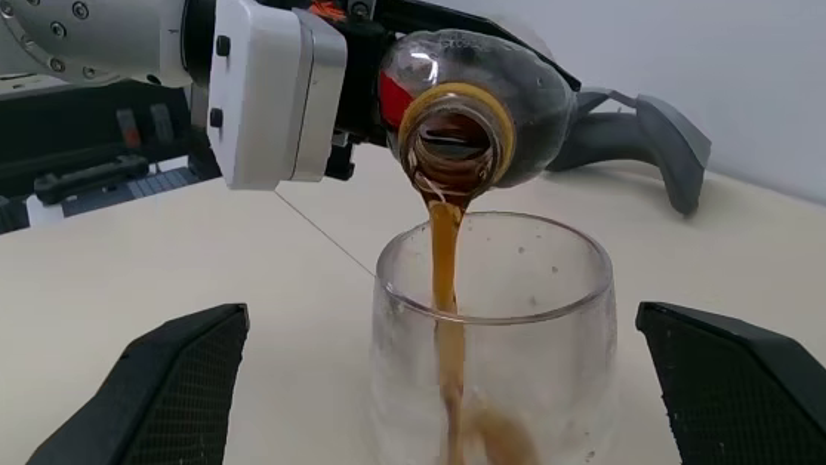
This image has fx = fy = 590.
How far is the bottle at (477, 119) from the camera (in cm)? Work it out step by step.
Actual size ≈ 4.4 cm
Endpoints: (477, 34), (477, 194)
Size in the image = 194 - 34 = 160 px
Depth = focal length × actual size / size in the image = 590 × 4.4 / 160 = 16.2 cm
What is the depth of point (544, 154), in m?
0.16
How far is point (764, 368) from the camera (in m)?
0.07
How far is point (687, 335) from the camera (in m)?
0.09
